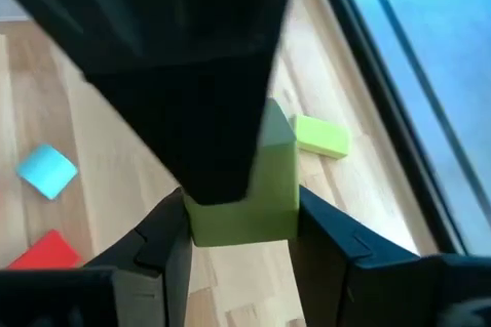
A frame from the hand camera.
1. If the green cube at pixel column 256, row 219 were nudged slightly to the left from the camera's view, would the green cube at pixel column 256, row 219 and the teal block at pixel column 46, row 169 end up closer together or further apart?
closer together
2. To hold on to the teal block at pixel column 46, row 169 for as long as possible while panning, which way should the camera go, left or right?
left
